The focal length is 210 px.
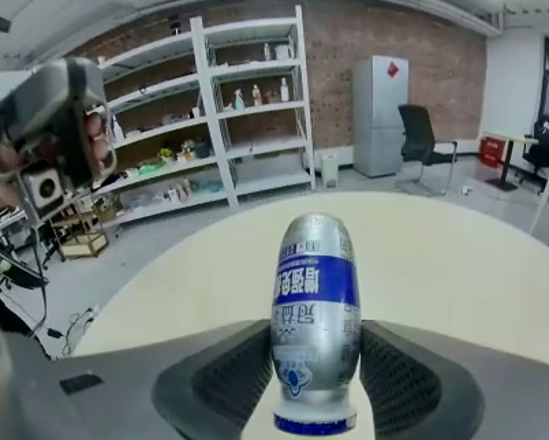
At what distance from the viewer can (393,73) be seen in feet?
6.039

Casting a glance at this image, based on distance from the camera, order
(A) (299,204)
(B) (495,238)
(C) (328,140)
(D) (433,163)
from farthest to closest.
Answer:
(C) (328,140) → (D) (433,163) → (A) (299,204) → (B) (495,238)

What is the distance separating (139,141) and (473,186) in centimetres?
435.2

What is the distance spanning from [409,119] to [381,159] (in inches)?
28.61

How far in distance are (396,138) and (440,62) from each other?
1.812 metres

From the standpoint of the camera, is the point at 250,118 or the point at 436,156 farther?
the point at 250,118

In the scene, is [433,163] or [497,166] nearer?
[433,163]

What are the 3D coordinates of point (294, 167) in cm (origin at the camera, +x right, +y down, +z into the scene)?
(26.5, -74.1, 284.7)

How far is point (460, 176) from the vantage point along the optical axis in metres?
2.189

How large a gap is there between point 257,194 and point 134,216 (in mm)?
1552

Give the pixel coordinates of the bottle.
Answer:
[316,299]

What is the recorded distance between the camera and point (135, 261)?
185.9cm

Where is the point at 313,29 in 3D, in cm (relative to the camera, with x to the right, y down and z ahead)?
(37.1, -241.1, 202.4)

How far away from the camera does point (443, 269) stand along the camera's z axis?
11.54 inches

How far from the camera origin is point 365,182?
2452 millimetres

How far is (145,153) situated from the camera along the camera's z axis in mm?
2486

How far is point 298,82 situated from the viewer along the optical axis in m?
2.239

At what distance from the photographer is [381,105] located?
205.1 centimetres
